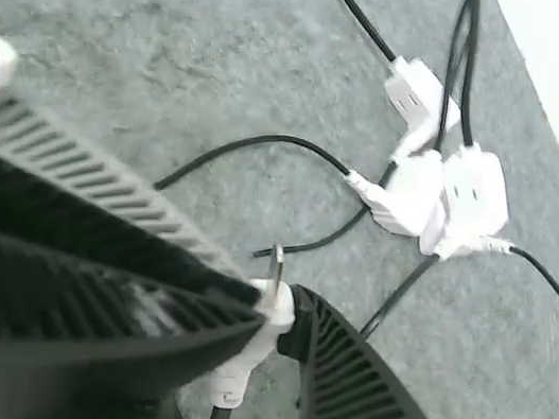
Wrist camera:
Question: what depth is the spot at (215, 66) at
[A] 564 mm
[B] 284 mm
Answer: B

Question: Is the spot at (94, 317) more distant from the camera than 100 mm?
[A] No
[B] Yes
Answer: A

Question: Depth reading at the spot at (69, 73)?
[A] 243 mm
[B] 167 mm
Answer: A

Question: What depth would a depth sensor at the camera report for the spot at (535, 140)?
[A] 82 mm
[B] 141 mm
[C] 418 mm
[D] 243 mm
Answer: C

